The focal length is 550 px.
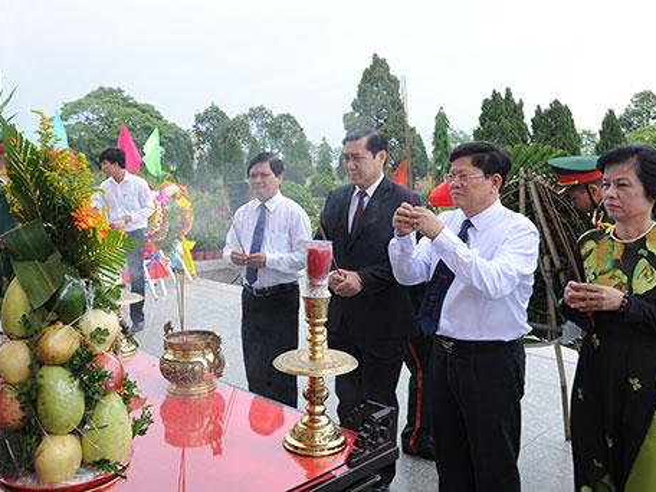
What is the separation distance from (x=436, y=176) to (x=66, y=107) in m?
24.5

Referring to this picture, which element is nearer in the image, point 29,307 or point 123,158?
point 29,307

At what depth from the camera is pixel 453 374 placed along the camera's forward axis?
7.46ft

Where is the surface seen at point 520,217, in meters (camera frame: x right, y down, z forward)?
(0.80, -0.12, 2.29)

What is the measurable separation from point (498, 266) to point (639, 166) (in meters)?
0.60

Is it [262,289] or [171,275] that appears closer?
[262,289]

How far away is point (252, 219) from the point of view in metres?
3.77

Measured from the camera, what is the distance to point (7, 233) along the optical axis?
1.17 metres

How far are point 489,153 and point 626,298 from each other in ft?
2.45

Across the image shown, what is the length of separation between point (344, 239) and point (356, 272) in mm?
333

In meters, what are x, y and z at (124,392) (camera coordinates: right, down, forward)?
(-0.50, 0.36, 1.35)

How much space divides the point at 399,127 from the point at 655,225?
546 centimetres

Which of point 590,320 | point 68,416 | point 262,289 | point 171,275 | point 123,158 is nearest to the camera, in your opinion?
point 68,416

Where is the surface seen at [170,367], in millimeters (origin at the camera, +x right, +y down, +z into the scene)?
(-606, 468, 2127)

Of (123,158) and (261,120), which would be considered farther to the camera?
(261,120)

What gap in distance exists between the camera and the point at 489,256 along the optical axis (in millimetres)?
2289

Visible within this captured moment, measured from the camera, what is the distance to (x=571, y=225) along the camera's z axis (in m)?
3.30

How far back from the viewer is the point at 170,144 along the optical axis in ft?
98.7

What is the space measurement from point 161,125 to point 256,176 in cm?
3055

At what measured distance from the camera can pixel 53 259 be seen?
3.99 feet

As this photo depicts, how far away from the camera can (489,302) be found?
7.36 feet

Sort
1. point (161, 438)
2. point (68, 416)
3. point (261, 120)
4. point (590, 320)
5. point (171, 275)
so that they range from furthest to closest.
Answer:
1. point (261, 120)
2. point (171, 275)
3. point (590, 320)
4. point (161, 438)
5. point (68, 416)

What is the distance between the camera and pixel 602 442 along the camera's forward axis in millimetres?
2121
